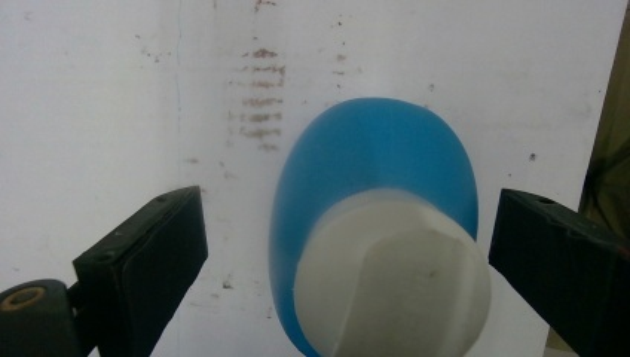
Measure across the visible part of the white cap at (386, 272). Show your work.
Physical span ≈ 3.0 cm
Endpoints: (296, 272), (489, 272)
Span in pixels = 489 - 296 = 193 px
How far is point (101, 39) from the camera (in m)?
0.232
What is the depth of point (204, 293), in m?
0.262
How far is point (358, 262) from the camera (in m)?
0.045
